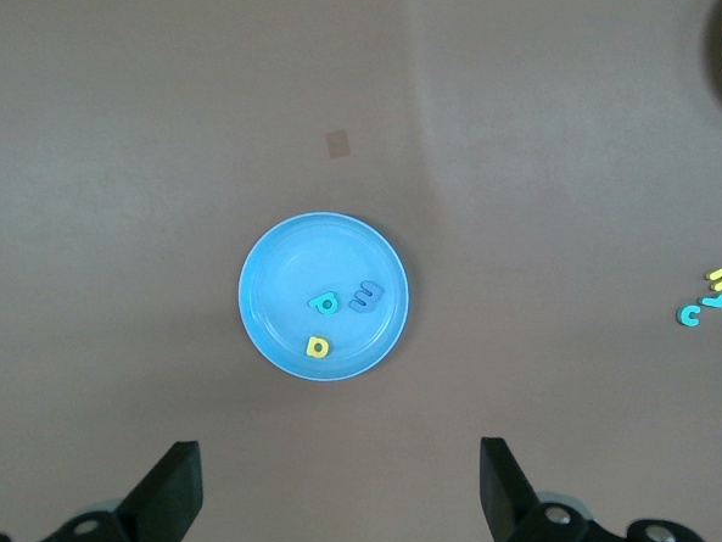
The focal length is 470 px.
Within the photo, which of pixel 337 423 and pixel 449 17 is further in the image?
pixel 337 423

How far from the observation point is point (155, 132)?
560mm

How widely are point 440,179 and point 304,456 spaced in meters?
0.379

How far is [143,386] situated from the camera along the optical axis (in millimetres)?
598

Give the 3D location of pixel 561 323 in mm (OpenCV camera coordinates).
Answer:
(239, 62, 555)

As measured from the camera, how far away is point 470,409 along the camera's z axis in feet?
1.882

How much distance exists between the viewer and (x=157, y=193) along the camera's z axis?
56.8 centimetres

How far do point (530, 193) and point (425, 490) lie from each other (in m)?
0.386

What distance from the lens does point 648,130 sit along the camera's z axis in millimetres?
524

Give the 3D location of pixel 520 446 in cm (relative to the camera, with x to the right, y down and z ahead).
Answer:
(19.7, 21.6, 57.5)

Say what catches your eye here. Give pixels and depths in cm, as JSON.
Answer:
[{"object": "blue plate", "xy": [272, 264], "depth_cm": 56.0}]

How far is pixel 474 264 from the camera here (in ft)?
1.817

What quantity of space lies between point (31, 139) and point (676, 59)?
754 mm

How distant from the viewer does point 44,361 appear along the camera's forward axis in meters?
0.602

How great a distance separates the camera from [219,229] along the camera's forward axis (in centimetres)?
56.8

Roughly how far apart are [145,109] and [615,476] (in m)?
0.721

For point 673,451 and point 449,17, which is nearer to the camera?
point 449,17
